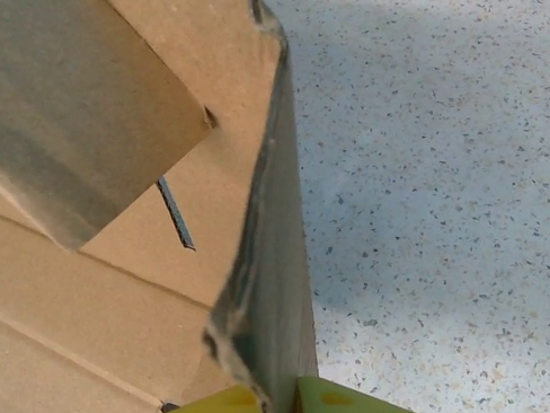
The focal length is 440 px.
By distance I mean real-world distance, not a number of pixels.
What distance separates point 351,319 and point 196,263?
9.7 centimetres

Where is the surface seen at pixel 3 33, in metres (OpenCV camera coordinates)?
(-0.048, -0.030, 0.079)

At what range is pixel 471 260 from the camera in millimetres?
238

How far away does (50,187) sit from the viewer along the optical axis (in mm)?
81

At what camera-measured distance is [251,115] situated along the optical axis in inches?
3.79

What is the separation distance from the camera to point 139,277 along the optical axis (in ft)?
0.770

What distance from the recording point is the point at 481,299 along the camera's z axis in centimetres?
22.9

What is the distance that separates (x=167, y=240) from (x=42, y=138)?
0.102m

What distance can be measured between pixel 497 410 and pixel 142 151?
0.681 feet

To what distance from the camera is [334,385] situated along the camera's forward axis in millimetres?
82

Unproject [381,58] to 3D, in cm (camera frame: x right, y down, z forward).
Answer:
(7.3, -10.1, 30.6)

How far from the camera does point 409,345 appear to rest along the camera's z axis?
224 millimetres

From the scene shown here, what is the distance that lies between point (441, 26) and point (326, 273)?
0.636 ft

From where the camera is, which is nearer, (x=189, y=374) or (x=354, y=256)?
(x=189, y=374)

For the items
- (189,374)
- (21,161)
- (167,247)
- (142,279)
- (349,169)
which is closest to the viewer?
(21,161)

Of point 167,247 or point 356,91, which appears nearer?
point 167,247

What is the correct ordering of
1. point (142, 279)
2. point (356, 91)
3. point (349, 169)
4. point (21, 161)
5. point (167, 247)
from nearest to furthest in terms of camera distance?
point (21, 161) < point (167, 247) < point (142, 279) < point (349, 169) < point (356, 91)

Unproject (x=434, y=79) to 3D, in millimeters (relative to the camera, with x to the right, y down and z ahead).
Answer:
(105, -83, 292)

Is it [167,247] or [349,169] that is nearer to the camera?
[167,247]

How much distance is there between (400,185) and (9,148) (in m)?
0.222

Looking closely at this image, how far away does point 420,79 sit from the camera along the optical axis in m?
0.294

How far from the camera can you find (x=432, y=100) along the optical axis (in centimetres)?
28.5

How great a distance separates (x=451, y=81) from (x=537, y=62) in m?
0.056
